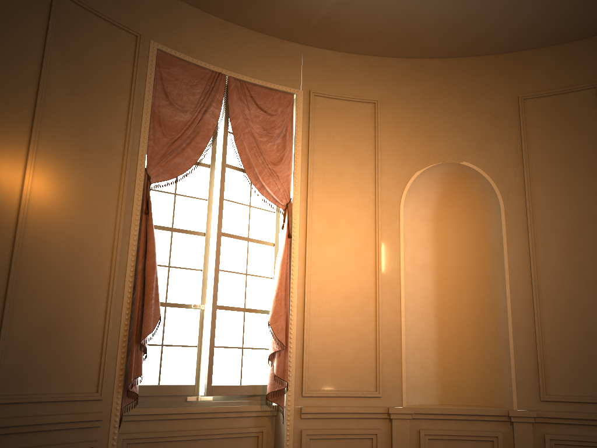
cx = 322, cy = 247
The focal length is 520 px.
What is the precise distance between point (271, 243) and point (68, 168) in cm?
182

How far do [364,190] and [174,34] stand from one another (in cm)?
213

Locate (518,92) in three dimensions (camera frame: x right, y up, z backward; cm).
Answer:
(189, 150, -498)

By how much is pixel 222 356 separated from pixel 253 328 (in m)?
0.38

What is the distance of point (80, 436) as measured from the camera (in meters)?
3.38

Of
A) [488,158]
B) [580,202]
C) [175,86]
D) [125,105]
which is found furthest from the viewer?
[488,158]

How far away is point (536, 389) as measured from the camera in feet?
14.3

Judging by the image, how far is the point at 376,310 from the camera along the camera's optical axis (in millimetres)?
4617

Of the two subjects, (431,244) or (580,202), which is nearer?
(580,202)

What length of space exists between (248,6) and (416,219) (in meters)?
2.51

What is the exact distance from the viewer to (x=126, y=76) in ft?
13.1

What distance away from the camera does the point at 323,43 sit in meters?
5.01

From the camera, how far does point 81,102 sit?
3.69 meters

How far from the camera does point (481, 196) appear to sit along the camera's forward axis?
5069 millimetres

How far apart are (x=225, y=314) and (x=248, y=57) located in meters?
2.35

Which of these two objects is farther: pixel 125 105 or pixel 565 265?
pixel 565 265

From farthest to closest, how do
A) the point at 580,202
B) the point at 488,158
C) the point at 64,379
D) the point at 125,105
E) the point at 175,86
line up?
the point at 488,158 → the point at 580,202 → the point at 175,86 → the point at 125,105 → the point at 64,379

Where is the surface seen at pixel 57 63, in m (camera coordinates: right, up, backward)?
(-1.83, 1.27, -3.57)

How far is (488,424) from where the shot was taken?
4389 millimetres

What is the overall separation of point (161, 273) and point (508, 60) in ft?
12.6

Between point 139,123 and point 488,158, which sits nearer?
point 139,123

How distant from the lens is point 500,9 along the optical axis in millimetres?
4485

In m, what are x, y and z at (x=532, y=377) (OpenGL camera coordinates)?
(1.79, -1.10, -4.40)
